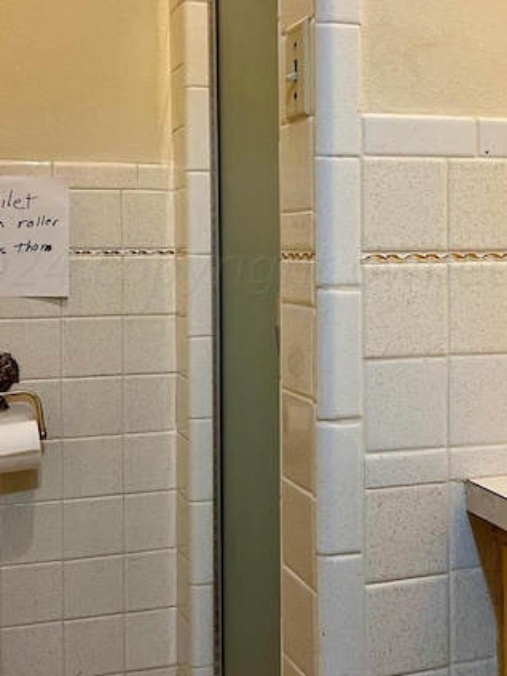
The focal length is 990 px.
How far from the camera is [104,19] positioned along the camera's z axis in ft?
6.28

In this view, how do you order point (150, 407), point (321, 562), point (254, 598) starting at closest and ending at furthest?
point (321, 562)
point (254, 598)
point (150, 407)

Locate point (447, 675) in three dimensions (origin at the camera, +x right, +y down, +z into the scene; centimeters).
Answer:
(24, 42, 125)

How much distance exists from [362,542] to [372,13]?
637 millimetres

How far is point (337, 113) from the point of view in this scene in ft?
3.77

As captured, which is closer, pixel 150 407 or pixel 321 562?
pixel 321 562

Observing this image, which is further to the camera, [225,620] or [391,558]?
[225,620]

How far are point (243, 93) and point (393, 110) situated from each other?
1.82 ft

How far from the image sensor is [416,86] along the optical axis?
3.90 feet

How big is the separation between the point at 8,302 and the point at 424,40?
1017mm

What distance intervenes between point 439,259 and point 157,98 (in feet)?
3.06

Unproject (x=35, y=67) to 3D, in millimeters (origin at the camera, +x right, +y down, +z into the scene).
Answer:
(-415, -516, 1879)

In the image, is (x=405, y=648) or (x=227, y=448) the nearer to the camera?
(x=405, y=648)

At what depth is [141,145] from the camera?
6.39 feet

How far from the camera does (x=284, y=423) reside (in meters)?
1.31

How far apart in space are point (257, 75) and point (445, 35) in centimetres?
46

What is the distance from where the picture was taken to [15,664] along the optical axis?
1.96 meters

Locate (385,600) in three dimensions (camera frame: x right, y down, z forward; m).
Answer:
(0.16, 0.32, 1.22)

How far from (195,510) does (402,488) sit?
0.76 meters

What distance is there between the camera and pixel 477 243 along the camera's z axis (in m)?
1.23

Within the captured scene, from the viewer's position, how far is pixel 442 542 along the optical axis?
1240 mm

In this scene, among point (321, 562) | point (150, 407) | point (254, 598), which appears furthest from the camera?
point (150, 407)

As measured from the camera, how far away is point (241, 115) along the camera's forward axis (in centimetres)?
170
